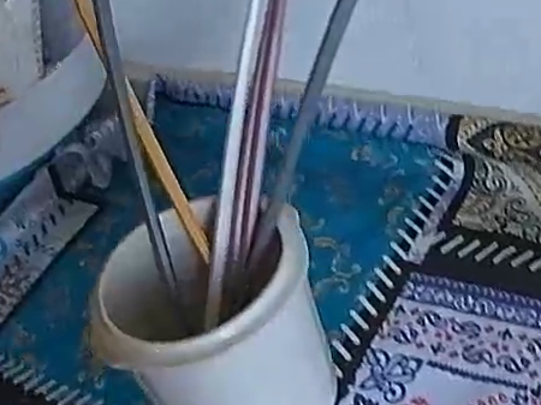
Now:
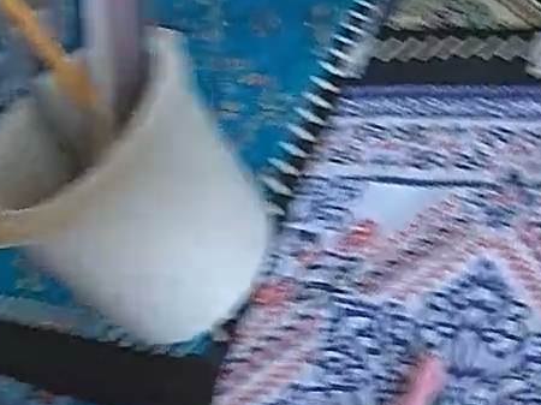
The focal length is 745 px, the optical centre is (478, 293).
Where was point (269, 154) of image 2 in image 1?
[340, 320]
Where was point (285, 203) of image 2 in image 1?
[348, 369]
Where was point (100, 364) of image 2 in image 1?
out of view
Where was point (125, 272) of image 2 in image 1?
out of view
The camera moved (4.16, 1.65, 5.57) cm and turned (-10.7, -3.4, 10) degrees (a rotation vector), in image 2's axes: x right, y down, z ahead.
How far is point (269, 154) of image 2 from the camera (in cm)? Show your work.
Match in image 1: (340, 320)
Lens distortion: too large to triangulate
Depth ~ 32.7 cm
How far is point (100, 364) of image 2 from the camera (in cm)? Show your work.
Match in image 1: out of view, so can't triangulate
Depth ~ 28.9 cm
